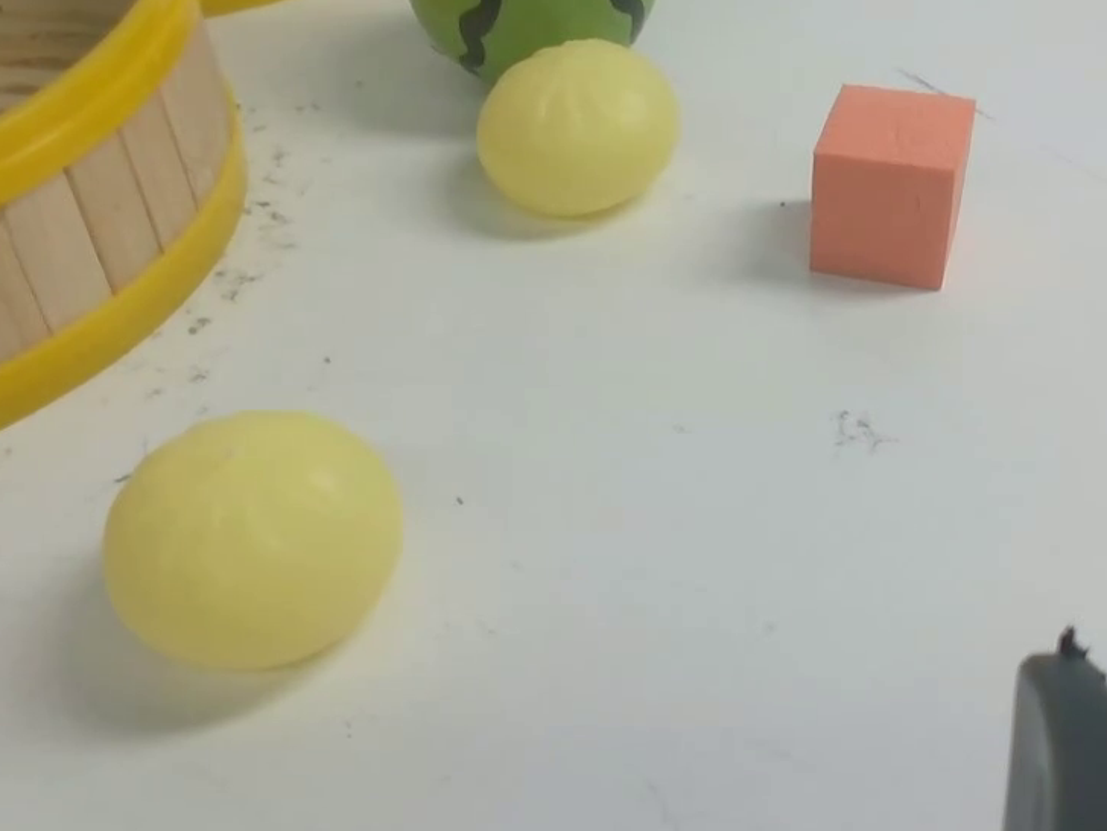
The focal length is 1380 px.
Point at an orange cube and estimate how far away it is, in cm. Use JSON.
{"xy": [893, 151], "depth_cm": 32.3}
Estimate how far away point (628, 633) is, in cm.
27.1
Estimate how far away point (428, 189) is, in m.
0.384
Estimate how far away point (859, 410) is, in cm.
31.3
